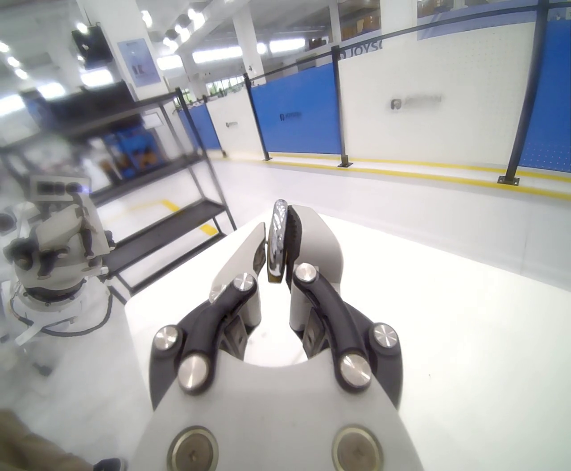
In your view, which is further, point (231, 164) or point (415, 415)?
point (231, 164)

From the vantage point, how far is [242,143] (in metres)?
3.967

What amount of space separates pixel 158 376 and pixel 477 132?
7.345 feet

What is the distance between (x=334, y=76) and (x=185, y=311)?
2413 mm

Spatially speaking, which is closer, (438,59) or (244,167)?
(438,59)

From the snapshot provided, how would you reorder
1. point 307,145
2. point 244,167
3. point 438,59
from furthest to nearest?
point 244,167
point 307,145
point 438,59

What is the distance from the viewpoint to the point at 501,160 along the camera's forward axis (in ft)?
4.843

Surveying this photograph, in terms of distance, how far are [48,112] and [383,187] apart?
4.463 metres

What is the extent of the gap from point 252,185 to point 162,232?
1753mm

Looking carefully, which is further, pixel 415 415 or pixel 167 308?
pixel 167 308

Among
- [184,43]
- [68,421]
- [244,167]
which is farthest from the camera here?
[184,43]

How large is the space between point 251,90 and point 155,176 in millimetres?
2491

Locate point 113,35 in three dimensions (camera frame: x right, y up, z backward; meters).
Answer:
(-2.594, 3.020, -3.072)

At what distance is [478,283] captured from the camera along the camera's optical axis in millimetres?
369

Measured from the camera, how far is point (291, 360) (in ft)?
1.145

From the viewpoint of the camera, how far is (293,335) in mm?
383

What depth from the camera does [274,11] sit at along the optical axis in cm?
403.3

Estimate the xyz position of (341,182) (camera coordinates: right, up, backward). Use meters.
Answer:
(0.631, 0.454, -2.181)

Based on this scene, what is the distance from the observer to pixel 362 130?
7.122 feet

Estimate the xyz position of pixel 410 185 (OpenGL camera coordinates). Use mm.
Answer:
(1107, 352, -1767)

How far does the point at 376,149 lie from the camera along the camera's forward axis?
7.140ft

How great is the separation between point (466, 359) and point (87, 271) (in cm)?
51.0

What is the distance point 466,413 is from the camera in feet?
0.774
